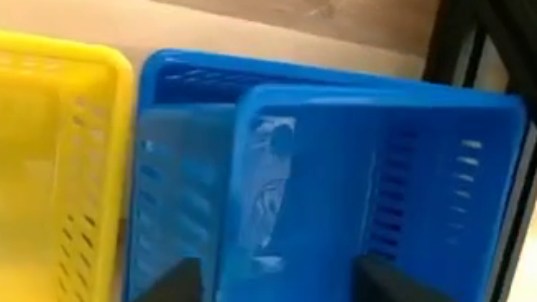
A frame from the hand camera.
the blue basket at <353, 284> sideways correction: Right 13 millimeters
